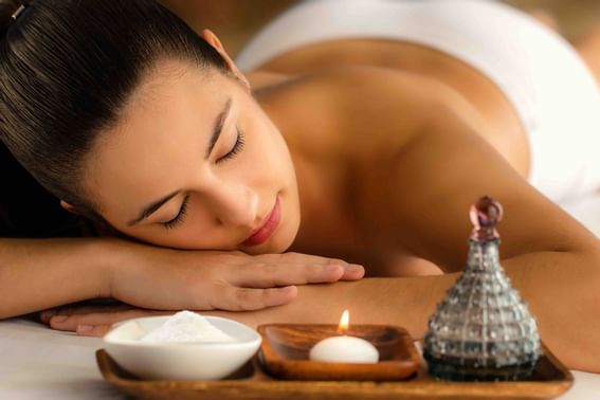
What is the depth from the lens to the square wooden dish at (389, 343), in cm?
97.0
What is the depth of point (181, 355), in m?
0.954
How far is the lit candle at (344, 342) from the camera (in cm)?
95.0
